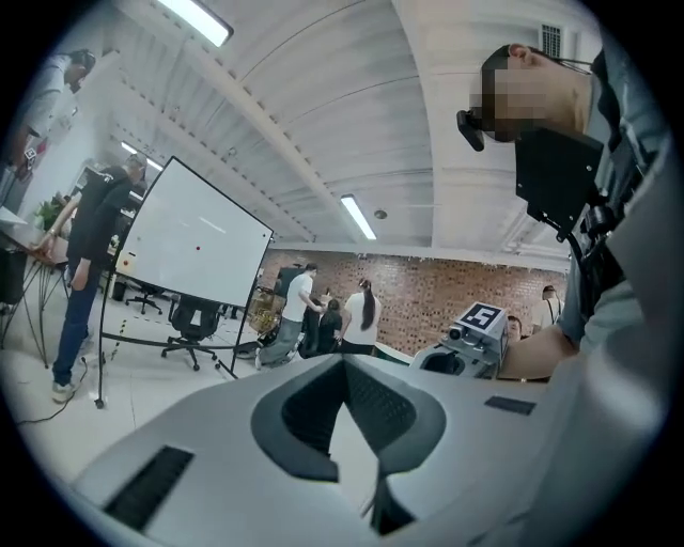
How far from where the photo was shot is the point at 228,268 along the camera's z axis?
135.0 cm

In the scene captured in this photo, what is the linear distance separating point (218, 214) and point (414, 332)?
354.1cm

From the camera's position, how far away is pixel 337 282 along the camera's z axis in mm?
4104

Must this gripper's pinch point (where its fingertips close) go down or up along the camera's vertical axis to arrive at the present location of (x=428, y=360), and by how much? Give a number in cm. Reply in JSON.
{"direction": "down", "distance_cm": 8.9}

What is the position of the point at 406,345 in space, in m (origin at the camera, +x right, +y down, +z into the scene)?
(1.246, 1.538, 2.914)

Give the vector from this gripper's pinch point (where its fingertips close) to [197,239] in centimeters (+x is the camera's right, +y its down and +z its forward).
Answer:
(-122.1, -29.0, 94.5)

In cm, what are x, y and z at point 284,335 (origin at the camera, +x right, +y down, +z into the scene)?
(-85.8, 98.5, 217.0)

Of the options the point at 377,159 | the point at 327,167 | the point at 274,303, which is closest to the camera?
the point at 377,159

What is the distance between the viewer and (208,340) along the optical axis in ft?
6.818

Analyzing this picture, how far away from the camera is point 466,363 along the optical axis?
0.171m

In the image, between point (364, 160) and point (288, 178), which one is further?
point (288, 178)

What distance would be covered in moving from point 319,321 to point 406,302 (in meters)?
1.931

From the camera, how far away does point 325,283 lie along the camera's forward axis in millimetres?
4244

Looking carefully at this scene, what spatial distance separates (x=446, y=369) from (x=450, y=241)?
12.751 feet

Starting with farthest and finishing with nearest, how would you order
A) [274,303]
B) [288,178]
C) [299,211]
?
[274,303] → [299,211] → [288,178]

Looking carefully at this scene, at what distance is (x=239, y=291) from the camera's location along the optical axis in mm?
1491

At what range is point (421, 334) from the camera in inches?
112.83

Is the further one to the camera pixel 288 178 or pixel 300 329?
pixel 288 178

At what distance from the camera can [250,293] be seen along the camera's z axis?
1.610 m

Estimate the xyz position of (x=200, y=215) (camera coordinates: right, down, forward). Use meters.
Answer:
(-1.195, -0.444, 1.048)

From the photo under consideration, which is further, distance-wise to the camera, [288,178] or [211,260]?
[288,178]

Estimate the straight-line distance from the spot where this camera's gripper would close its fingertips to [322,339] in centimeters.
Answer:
232.0

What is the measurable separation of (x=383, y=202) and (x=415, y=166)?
39.09 inches

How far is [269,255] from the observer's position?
5.699 meters

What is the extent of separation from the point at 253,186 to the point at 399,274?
12.529 ft

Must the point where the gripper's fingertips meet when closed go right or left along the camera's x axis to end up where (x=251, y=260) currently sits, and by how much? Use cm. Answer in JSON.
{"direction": "left", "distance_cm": 99.1}

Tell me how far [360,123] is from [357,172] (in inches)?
32.00
